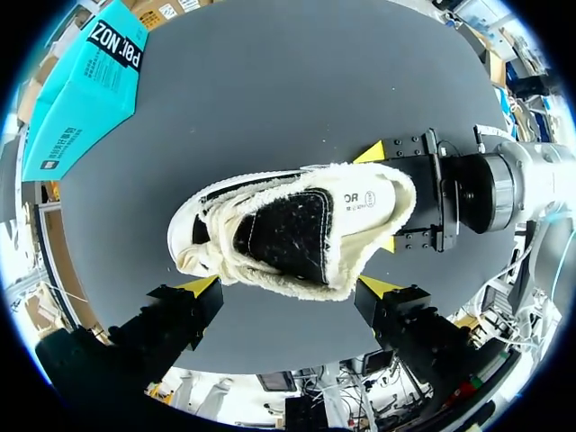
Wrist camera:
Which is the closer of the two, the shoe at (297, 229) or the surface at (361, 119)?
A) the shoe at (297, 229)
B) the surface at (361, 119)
A) the shoe at (297, 229)
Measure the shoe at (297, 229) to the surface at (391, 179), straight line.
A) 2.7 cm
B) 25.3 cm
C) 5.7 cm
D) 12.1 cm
D) 12.1 cm
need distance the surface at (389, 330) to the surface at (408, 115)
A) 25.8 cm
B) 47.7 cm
A) 25.8 cm
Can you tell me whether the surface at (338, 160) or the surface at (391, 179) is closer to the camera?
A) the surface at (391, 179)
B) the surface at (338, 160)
A) the surface at (391, 179)
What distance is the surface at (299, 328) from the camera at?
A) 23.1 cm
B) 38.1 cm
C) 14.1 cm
A) 23.1 cm
